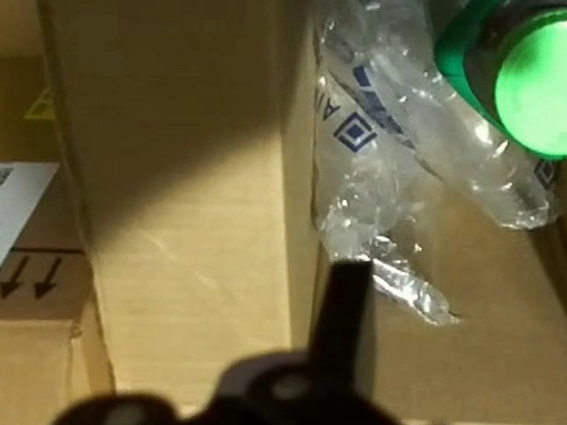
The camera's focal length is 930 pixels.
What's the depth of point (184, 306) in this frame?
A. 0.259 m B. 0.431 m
B
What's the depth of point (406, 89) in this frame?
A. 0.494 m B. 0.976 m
A
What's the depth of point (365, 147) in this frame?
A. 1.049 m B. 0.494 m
B
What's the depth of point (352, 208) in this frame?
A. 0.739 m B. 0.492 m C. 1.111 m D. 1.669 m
B
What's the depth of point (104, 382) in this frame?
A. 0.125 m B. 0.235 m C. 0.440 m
C
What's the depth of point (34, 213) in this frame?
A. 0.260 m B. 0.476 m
B
